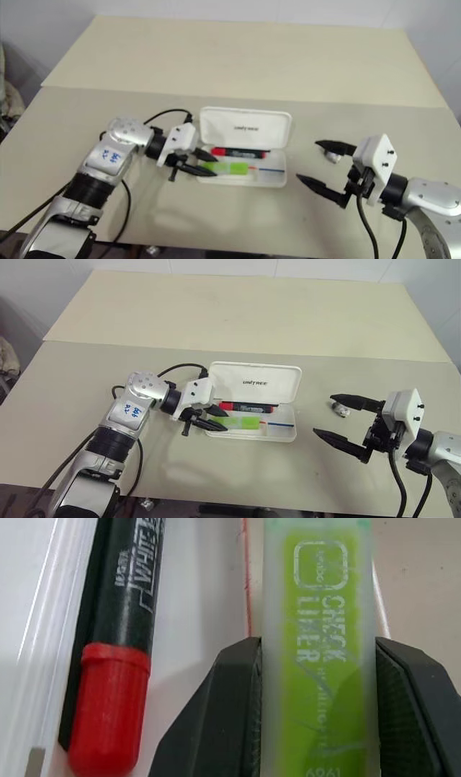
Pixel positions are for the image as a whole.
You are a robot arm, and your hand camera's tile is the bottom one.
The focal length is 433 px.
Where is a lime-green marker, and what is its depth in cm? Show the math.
Pixel: (319, 668)
Edges: (262, 633), (376, 625)
Span in pixels = sqrt((376 - 262)^2 + (633 - 625)^2) = 114 px
True span: about 2.3 cm
Distance = focal length * true span / span in pixels = 433 * 2.3 / 114 = 8.7 cm
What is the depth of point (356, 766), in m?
0.081
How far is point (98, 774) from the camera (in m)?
0.104
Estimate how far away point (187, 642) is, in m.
0.132
